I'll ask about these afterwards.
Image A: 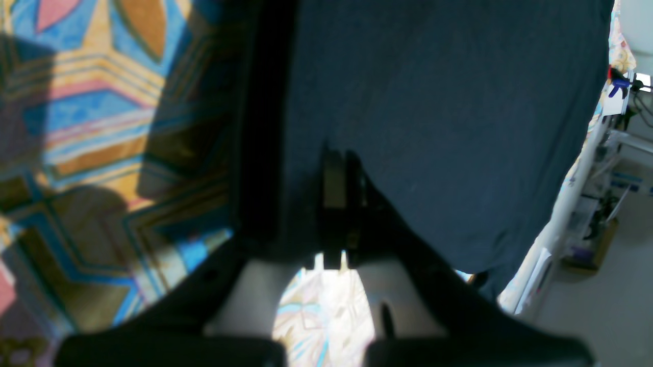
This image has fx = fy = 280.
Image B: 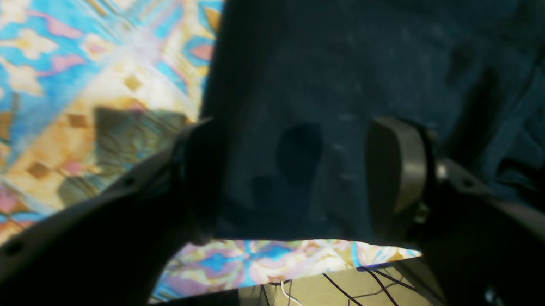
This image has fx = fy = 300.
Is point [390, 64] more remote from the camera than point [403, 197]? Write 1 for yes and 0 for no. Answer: 1
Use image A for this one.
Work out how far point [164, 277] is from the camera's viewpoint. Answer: 3.9 inches.
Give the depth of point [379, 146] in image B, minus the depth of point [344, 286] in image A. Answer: -3.0 inches.
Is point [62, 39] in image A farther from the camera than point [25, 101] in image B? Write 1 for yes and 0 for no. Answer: 0
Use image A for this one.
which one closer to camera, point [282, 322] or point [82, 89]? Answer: Point [82, 89].
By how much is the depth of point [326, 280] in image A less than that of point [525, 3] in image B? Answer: 1.1 inches.
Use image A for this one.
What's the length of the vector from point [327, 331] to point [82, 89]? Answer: 6.4 inches.
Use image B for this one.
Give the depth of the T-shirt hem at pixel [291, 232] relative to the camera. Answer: 7.4 inches.
